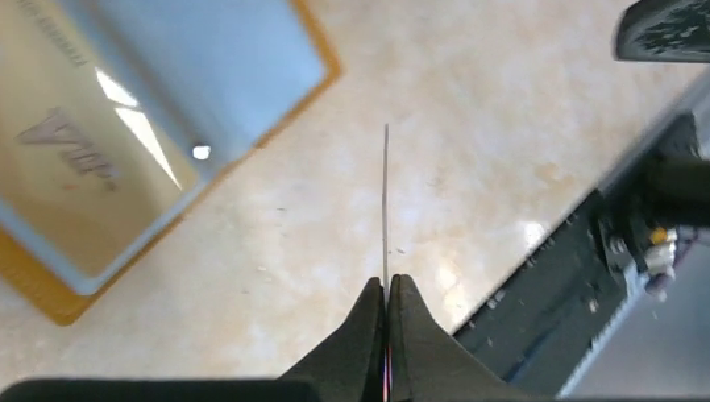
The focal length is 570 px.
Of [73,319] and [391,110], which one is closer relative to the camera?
[73,319]

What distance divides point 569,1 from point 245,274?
29.9 cm

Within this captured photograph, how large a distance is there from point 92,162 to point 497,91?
24.1 centimetres

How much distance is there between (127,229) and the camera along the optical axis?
0.209 metres

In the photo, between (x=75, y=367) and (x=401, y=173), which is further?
(x=401, y=173)

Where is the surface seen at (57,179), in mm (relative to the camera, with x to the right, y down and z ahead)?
(-97, -7, 193)

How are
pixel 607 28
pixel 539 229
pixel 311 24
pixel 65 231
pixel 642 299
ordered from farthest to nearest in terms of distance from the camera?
pixel 642 299
pixel 607 28
pixel 539 229
pixel 311 24
pixel 65 231

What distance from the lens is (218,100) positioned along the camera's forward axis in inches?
8.97

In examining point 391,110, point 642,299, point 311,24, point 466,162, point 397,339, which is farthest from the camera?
point 642,299

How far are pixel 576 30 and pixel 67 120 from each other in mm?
343

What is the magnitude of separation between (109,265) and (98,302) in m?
0.019

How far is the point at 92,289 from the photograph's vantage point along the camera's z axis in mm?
204

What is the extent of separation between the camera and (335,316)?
28.7 centimetres

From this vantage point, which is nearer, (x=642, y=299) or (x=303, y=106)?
(x=303, y=106)

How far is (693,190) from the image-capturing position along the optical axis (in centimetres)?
44.2

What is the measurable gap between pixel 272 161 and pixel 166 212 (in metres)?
0.055

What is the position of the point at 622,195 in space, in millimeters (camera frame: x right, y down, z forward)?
(221, -4, 455)

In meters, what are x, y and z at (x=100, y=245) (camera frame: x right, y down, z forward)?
(-0.088, 0.016, 0.204)

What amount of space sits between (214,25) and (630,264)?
1.335 ft

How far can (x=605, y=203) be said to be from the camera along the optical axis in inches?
17.39

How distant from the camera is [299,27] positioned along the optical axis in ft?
0.811

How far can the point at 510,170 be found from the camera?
369 mm

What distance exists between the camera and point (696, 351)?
61.4 cm
